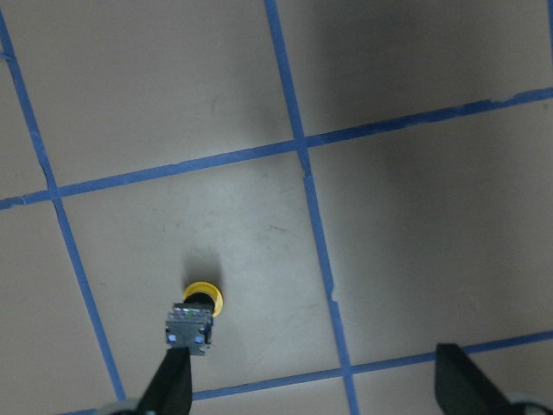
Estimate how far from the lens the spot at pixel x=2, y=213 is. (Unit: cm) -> 39.0 centimeters
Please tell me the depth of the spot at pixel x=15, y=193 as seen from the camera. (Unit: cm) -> 38.6 centimeters
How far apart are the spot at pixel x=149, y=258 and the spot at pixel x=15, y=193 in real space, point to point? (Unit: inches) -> 5.6 inches
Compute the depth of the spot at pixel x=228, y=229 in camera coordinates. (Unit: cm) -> 39.1 centimeters
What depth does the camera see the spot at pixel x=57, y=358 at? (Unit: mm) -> 422 millimeters
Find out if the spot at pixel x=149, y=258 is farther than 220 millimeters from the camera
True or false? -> True
